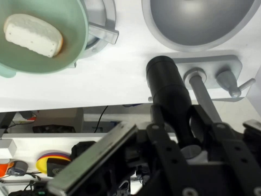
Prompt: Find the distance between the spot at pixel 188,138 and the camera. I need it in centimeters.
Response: 14.0 centimeters.

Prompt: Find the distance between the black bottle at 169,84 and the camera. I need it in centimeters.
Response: 17.3 centimeters.

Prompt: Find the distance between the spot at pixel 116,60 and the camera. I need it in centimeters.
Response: 32.1 centimeters.

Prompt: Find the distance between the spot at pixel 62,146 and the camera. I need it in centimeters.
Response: 89.1 centimeters.

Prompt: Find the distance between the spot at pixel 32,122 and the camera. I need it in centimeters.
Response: 134.6 centimeters.

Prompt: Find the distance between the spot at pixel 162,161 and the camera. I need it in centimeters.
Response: 8.8 centimeters.

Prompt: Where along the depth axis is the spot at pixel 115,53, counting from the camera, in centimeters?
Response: 31.3 centimeters.

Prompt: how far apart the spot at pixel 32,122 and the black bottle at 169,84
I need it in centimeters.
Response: 136.2 centimeters.

